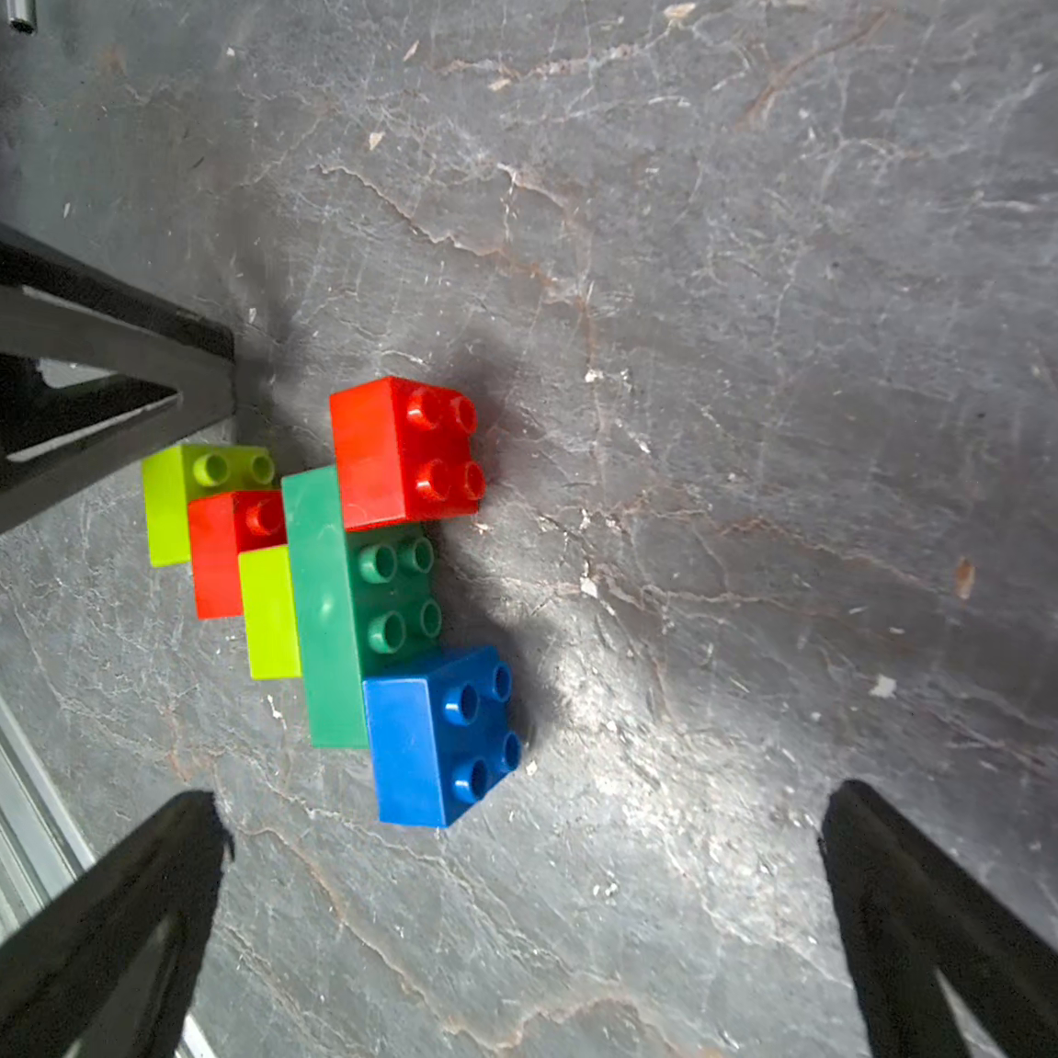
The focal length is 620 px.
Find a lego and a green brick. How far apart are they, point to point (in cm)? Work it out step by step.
Lego: pixel (447, 745), depth ≈ 13.8 cm
Green brick: pixel (360, 577), depth ≈ 15.1 cm
Offset in the image plane ≈ 4.0 cm
Depth offset = 15.1 − 13.8 = 1.3 cm
Straight-line distance = √(offset in the image plane² + depth offset²) = √(4.0² + 1.3²) = 4.2 cm
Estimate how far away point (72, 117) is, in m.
0.259
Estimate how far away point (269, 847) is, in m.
0.205
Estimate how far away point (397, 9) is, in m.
0.180
